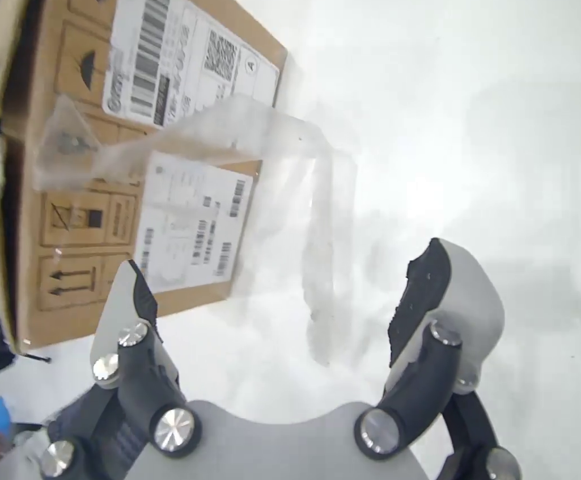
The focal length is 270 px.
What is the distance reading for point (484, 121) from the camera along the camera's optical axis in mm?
153

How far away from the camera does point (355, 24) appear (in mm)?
195

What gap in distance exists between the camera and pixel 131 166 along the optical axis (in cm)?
16.5

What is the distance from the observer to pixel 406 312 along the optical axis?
0.090 m

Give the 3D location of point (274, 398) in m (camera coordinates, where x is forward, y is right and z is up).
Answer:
(0.244, -0.017, -0.145)

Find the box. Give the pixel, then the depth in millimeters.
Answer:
[77, 194], 145 millimeters

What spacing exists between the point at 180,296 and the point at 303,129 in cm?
17.3

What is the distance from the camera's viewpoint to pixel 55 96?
125 mm

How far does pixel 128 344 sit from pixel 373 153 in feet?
0.588

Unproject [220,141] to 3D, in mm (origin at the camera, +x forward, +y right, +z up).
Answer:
(213, -58, 77)

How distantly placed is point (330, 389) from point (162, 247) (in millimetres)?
171

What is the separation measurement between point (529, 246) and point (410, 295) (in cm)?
10.2

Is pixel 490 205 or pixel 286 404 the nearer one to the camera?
pixel 490 205

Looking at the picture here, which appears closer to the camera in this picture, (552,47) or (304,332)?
(552,47)

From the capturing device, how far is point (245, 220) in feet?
0.850

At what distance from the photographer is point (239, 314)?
10.46 inches

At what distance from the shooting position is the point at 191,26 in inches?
6.71

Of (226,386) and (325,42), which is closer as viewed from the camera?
(325,42)
